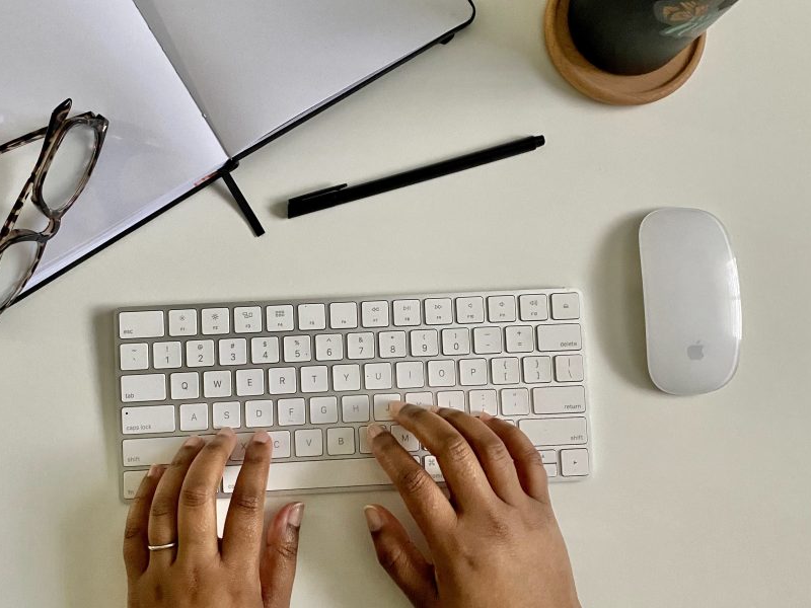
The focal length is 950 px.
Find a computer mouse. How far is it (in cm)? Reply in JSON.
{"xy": [690, 301], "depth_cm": 55.9}
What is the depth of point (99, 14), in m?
0.537
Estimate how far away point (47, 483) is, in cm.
56.2
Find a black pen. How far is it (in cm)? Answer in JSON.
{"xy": [408, 176], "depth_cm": 57.1}
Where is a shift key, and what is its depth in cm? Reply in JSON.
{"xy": [556, 430], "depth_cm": 56.5}
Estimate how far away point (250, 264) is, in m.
0.571
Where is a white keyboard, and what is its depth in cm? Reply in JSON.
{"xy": [350, 376], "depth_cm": 56.0}
